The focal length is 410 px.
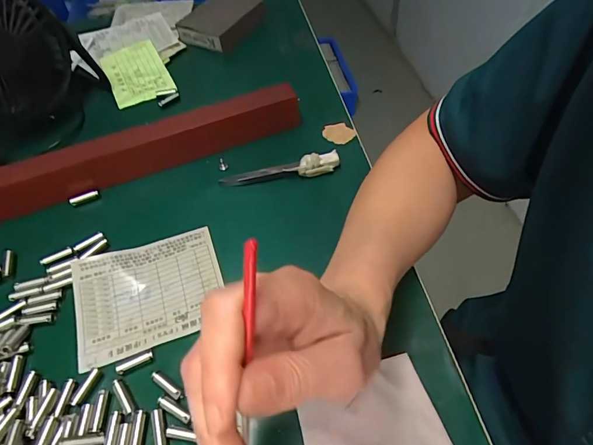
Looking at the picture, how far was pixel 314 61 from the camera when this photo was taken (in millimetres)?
582

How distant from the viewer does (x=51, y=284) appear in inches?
12.40

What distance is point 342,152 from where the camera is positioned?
398 mm

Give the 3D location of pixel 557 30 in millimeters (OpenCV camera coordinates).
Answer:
(138, -102, 217)

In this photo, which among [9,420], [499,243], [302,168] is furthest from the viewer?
[499,243]

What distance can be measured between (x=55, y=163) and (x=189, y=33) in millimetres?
252

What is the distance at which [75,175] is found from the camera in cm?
36.0

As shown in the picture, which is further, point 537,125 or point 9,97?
point 9,97

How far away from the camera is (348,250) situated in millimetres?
258

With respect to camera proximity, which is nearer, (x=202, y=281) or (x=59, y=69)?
(x=202, y=281)

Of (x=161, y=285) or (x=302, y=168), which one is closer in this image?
(x=161, y=285)

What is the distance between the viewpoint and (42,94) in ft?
1.376

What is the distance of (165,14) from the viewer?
58.2 cm

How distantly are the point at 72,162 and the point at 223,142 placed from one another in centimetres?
13.1

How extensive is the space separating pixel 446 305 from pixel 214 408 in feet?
1.365

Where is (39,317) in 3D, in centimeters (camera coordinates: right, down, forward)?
(-18.9, 7.0, 30.0)

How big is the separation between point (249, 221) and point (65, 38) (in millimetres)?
264

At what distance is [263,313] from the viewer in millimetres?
144

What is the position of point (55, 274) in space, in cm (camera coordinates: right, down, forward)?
(-18.9, 4.0, 32.0)

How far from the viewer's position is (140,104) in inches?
17.85

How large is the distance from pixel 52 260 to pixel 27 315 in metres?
0.047

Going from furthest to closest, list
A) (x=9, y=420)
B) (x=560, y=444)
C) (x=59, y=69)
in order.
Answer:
(x=59, y=69) > (x=9, y=420) > (x=560, y=444)

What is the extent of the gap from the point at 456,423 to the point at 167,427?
0.176 metres
